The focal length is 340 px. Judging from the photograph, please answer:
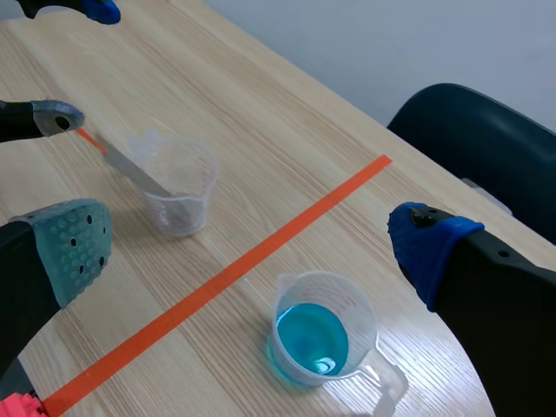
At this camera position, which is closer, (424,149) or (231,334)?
(231,334)

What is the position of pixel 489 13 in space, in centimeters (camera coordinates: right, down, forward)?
(52.7, -49.3, 85.6)

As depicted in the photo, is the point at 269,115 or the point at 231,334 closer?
the point at 231,334

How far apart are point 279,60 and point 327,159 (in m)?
0.279

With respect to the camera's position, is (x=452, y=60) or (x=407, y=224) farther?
(x=452, y=60)

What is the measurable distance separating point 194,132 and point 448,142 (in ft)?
1.511

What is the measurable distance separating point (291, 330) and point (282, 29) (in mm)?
836

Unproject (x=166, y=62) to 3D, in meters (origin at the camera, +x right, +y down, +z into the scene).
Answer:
(-0.216, -0.265, 0.624)

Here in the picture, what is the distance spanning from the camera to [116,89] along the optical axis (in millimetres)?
558

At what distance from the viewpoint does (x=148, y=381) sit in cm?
31.6

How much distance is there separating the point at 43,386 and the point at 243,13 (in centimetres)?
89.0

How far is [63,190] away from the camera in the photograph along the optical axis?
42.5cm

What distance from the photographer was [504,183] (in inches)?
23.75

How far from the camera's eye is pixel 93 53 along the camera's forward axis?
60.5 centimetres

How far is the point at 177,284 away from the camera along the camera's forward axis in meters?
0.379

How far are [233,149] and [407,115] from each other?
0.352 metres

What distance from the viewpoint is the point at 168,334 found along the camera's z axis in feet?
1.133

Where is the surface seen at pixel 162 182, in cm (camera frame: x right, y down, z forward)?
(-16.1, -3.1, 45.2)

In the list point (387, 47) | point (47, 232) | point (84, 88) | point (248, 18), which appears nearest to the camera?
point (47, 232)

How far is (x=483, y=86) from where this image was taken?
3.374ft

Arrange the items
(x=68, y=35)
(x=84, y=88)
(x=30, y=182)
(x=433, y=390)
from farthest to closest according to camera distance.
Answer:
(x=68, y=35) > (x=84, y=88) > (x=30, y=182) > (x=433, y=390)

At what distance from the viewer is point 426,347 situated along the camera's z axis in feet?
1.270

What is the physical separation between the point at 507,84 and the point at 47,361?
1231 mm
